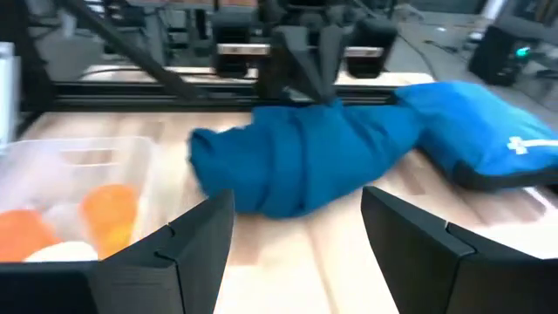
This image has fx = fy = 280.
What distance lies between the dark blue cloth at (301, 166) and the tips of the gripper (cm)? Round it.
18 centimetres
